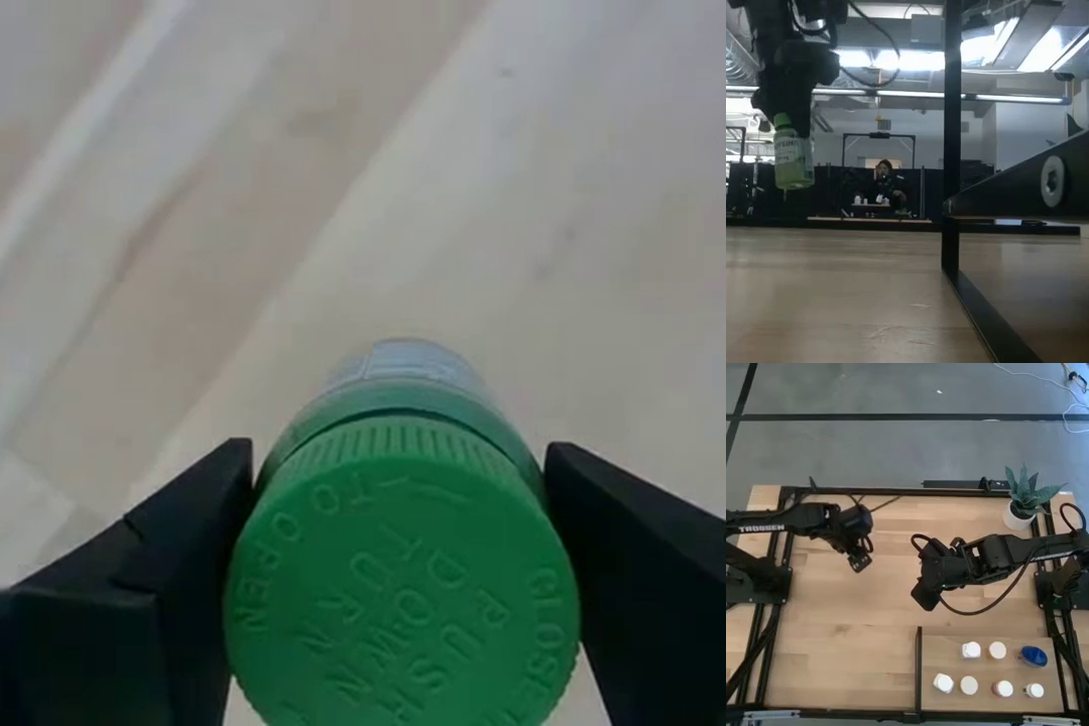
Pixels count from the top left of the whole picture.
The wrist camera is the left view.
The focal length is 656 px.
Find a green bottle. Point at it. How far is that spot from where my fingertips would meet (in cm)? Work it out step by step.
Where the fingertips would meet: pixel (407, 482), depth ≈ 11.0 cm
Green bottle: pixel (400, 565), depth ≈ 7.8 cm
Forward = object depth - fingertip depth = 7.8 - 11.0 = -3.2 cm
Right of the fingertips ≈ -0.4 cm
Down from the fingertips ≈ 0.5 cm
Straight-line distance = sqrt(forward^2 + right^2 + down^2) = sqrt((-3.2)^2 + (-0.4)^2 + 0.5^2) = 3.3 cm
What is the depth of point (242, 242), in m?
0.232
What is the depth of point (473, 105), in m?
0.238
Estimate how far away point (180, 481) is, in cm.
9.0
